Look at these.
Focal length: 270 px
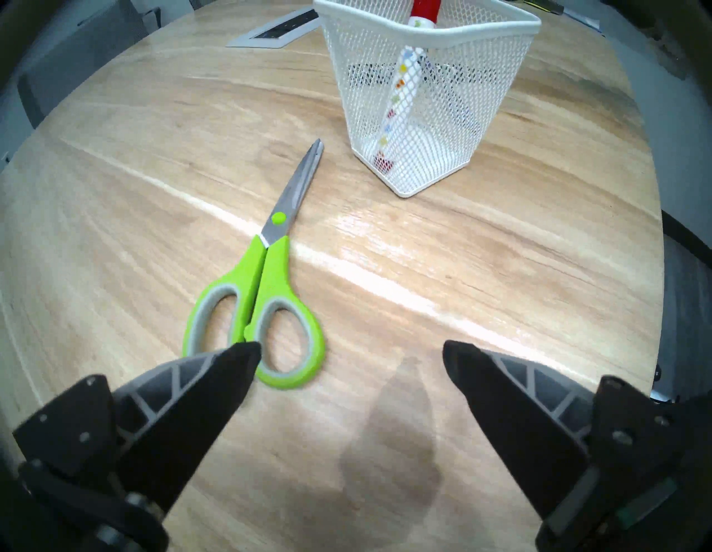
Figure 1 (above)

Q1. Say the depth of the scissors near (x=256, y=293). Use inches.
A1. 6.2

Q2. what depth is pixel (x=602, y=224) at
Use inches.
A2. 6.9

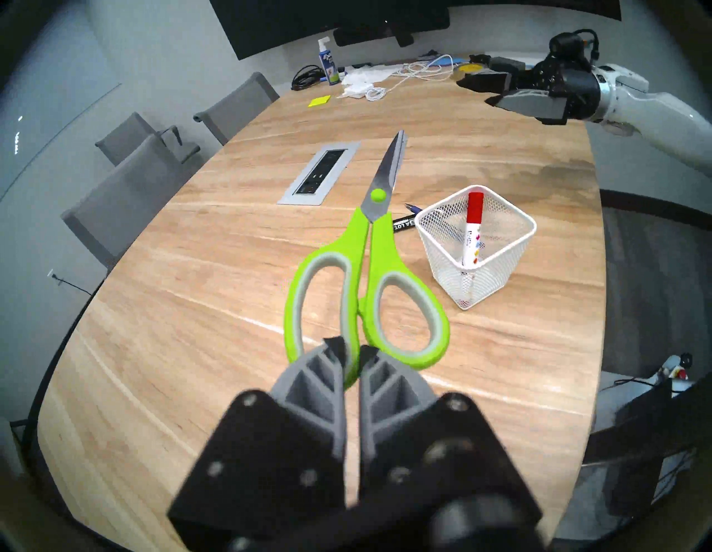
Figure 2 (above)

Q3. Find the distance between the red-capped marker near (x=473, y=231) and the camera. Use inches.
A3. 12.0

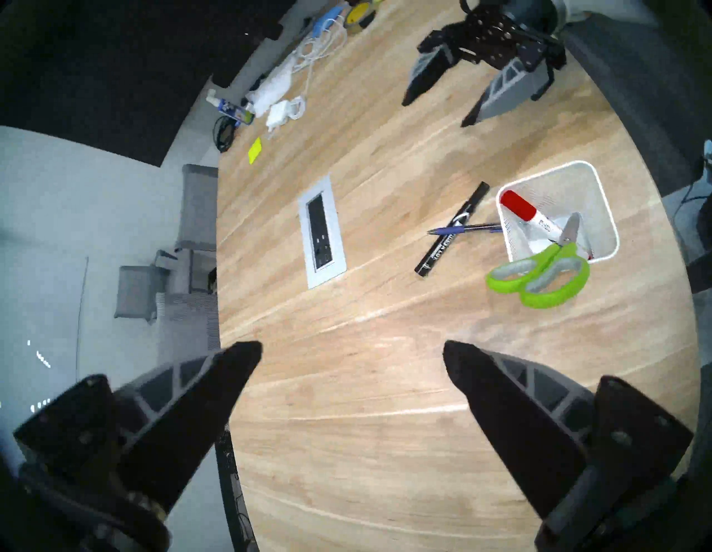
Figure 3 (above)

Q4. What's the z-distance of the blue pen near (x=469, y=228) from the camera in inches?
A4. 14.7

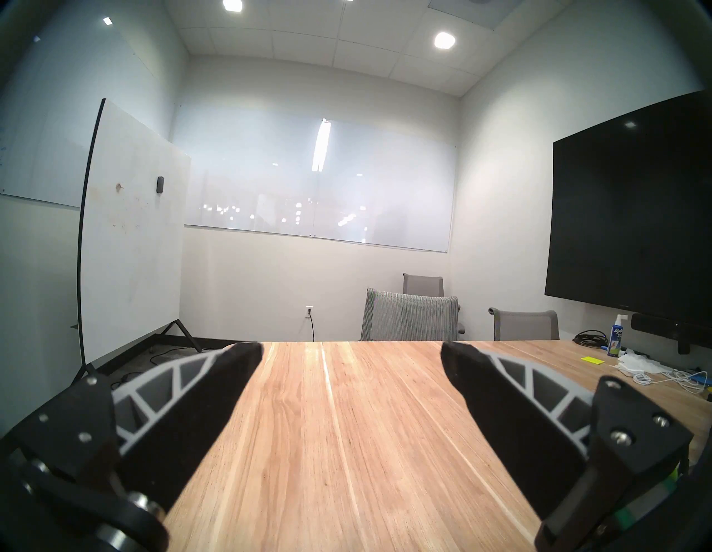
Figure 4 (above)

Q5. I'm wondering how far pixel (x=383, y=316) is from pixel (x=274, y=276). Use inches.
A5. 66.7

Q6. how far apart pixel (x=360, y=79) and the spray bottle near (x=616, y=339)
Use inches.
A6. 123.2

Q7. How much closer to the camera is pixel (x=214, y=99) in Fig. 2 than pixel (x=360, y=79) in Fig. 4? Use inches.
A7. 43.2

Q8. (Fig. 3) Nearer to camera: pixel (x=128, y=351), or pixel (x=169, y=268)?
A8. pixel (x=128, y=351)

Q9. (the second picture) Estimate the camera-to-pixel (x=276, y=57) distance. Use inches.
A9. 49.3

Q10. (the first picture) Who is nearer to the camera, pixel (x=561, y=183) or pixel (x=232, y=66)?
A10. pixel (x=561, y=183)

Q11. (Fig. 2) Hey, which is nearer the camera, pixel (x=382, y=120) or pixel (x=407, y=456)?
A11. pixel (x=407, y=456)

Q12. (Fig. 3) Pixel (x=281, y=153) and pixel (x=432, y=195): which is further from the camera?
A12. pixel (x=281, y=153)

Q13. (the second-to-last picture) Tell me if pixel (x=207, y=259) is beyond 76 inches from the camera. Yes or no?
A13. Yes

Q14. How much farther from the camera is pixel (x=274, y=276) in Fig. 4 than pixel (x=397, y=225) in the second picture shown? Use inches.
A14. 89.1

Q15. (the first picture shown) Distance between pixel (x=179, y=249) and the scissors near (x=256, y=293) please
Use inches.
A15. 3.0

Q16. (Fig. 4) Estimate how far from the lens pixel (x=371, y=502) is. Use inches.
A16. 12.3

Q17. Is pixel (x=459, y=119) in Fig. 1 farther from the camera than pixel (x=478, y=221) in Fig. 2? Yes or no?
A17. No

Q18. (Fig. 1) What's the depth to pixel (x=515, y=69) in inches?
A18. 5.0

